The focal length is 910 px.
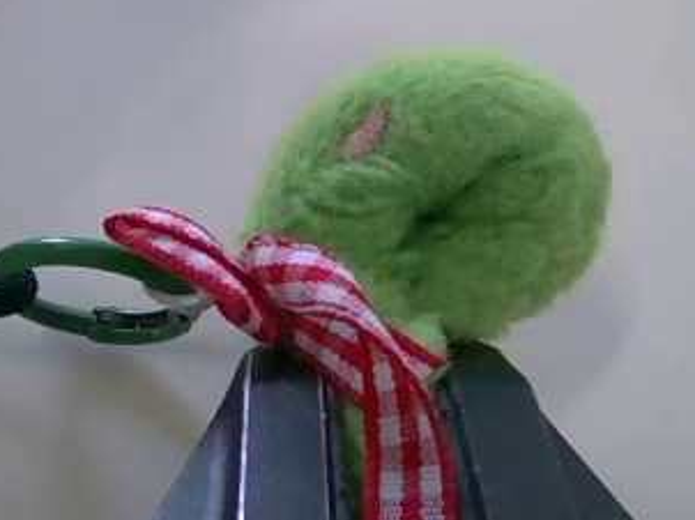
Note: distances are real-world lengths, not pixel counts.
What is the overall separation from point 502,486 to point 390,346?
0.045 ft

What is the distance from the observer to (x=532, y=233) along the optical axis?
91 mm

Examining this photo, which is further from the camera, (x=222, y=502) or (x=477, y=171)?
(x=477, y=171)

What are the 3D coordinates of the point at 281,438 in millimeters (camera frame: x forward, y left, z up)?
(68, 5, -14)

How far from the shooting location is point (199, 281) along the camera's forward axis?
0.081 metres

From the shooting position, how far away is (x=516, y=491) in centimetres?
6.6

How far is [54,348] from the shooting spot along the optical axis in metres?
0.103

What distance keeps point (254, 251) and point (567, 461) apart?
0.032 metres

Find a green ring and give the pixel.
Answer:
[79,288]

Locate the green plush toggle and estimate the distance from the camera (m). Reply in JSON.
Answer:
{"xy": [445, 189], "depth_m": 0.088}

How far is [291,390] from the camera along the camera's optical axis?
7.4 centimetres

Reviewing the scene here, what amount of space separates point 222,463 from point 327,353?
1.2 cm

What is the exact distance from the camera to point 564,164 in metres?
0.094

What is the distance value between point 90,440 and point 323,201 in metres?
0.039

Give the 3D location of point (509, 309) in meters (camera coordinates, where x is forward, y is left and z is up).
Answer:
(0.093, -0.016, -0.005)

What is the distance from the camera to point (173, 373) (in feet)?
0.340

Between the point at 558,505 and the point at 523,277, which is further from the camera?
the point at 523,277

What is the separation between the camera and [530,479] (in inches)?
2.64
